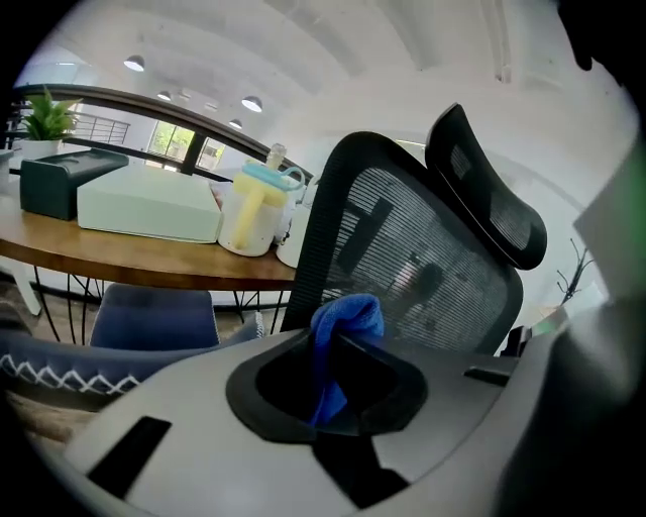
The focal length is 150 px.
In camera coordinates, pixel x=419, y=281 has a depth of 18 centimeters.
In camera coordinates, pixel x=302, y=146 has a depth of 293 centimeters.
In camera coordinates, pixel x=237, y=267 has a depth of 23 centimeters.
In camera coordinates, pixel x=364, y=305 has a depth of 10 centimeters.
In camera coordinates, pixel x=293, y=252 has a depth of 32 centimeters.
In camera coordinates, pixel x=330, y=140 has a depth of 278 centimeters.
